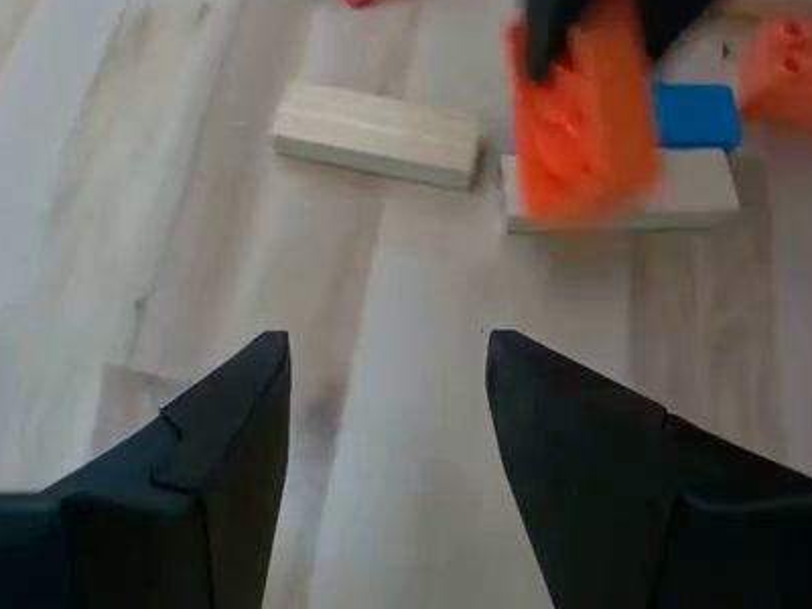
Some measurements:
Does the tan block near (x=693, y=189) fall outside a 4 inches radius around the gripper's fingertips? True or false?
True.
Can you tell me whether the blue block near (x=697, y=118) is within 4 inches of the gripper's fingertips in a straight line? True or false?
False.
